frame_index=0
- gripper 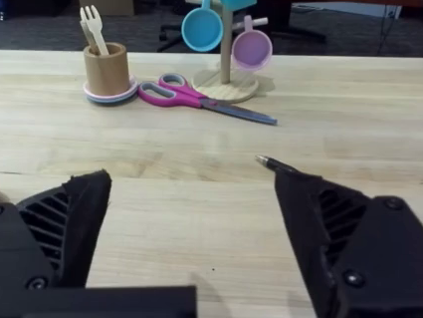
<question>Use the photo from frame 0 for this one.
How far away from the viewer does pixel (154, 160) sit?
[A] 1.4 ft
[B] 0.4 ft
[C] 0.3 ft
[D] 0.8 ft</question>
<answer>A</answer>
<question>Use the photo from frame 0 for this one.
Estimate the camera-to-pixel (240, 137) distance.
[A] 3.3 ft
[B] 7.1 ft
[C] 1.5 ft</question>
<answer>C</answer>
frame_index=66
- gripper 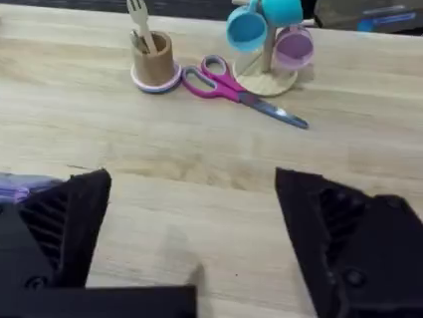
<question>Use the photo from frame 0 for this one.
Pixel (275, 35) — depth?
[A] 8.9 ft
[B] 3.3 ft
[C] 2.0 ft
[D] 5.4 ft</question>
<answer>A</answer>
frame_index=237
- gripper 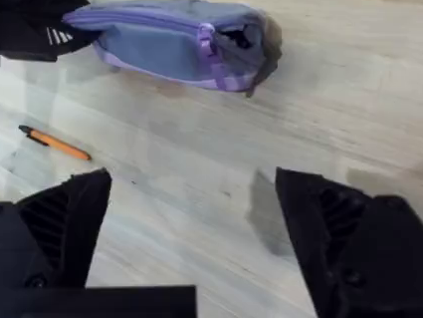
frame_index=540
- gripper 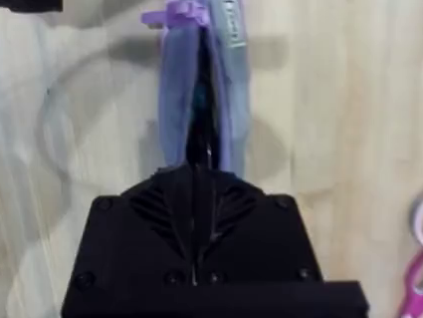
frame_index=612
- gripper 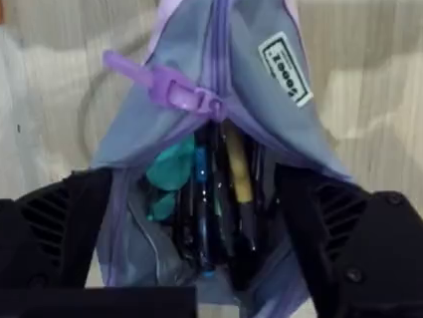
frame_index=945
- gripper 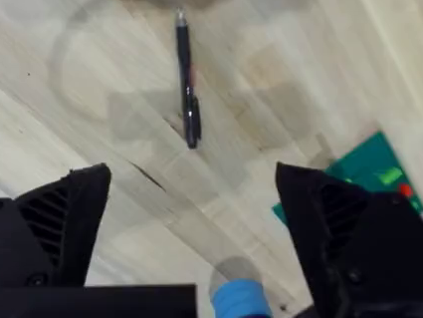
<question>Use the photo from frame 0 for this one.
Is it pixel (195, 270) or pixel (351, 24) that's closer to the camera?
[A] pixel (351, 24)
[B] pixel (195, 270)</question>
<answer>B</answer>
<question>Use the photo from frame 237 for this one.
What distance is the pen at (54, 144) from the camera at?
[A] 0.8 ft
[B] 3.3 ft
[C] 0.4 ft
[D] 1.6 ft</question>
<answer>D</answer>
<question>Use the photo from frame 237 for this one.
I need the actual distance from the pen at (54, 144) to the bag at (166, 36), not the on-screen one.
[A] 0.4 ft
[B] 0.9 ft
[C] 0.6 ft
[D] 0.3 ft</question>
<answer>B</answer>
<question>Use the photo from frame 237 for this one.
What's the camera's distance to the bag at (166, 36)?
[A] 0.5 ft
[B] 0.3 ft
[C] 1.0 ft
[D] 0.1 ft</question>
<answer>C</answer>
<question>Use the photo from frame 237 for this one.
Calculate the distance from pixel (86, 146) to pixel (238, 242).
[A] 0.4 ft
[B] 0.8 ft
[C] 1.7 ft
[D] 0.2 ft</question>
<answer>B</answer>
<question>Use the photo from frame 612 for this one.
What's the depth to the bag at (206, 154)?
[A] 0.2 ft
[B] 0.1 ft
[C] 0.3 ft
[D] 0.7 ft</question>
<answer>D</answer>
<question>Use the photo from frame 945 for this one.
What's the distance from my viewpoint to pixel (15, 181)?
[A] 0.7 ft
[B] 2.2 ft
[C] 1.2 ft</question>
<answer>C</answer>
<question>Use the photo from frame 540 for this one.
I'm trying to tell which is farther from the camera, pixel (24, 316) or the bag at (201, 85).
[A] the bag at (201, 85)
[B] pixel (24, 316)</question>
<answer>B</answer>
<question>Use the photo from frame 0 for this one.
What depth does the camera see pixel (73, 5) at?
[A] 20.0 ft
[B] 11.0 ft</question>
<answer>B</answer>
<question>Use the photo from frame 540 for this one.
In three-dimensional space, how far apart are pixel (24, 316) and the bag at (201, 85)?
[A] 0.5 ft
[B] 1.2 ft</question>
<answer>B</answer>
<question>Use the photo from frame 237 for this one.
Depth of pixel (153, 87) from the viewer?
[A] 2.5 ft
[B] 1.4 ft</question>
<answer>B</answer>
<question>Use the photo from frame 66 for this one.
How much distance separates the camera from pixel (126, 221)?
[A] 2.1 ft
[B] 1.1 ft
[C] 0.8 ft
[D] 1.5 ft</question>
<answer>D</answer>
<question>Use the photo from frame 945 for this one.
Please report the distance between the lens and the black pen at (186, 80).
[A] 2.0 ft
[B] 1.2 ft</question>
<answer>B</answer>
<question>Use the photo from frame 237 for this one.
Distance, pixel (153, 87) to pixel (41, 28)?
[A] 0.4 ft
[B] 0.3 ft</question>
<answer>A</answer>
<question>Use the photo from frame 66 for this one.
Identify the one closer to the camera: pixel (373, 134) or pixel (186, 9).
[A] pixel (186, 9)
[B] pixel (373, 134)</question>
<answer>B</answer>
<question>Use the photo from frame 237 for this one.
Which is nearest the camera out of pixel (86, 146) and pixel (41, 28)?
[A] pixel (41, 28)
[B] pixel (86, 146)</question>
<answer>A</answer>
